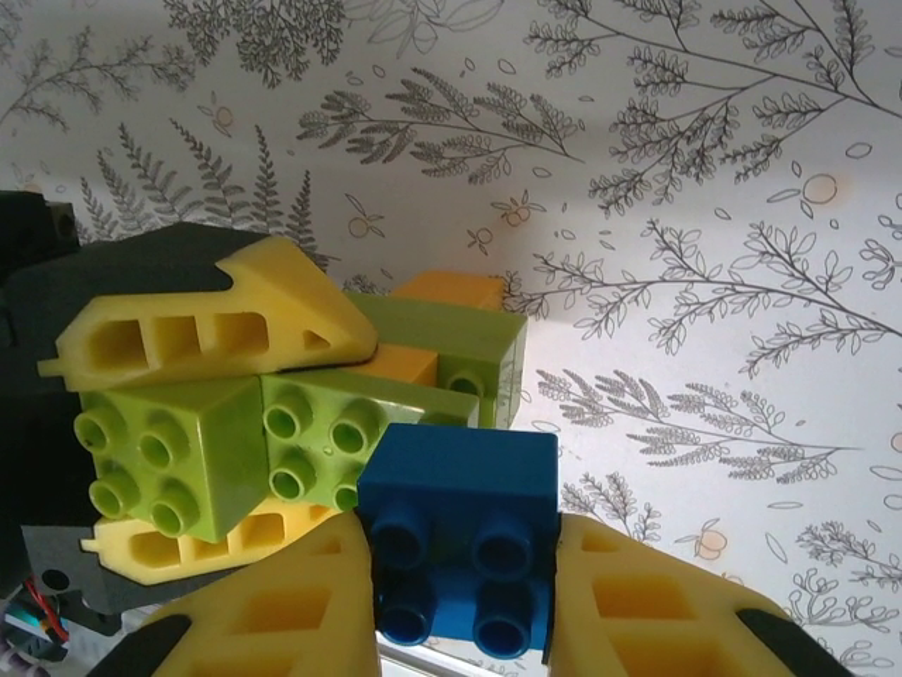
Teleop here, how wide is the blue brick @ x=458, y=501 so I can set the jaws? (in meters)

0.03 meters

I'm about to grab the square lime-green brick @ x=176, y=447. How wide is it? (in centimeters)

4 centimeters

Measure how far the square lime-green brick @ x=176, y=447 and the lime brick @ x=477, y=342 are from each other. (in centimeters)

7 centimeters

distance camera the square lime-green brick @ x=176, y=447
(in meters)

0.11 meters

